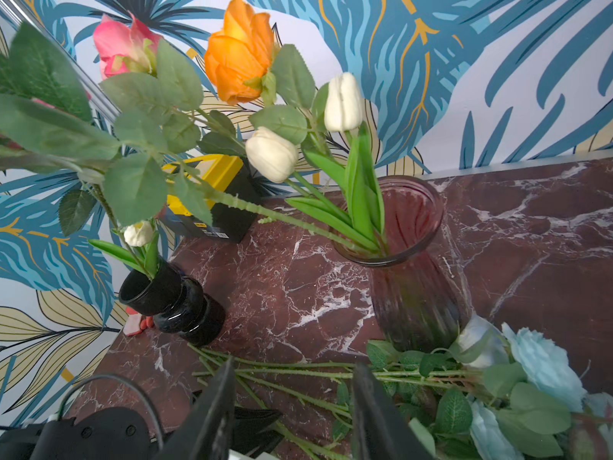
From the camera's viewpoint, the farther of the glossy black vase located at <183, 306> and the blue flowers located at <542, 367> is the glossy black vase.
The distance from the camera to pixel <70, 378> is 25.4 in.
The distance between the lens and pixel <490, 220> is 16.9 in.
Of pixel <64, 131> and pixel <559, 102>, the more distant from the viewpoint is pixel <559, 102>.
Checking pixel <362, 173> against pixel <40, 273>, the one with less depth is pixel <362, 173>.
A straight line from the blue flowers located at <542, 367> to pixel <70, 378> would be 37.6 in long.
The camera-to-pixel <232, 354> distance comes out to 19.0 in.
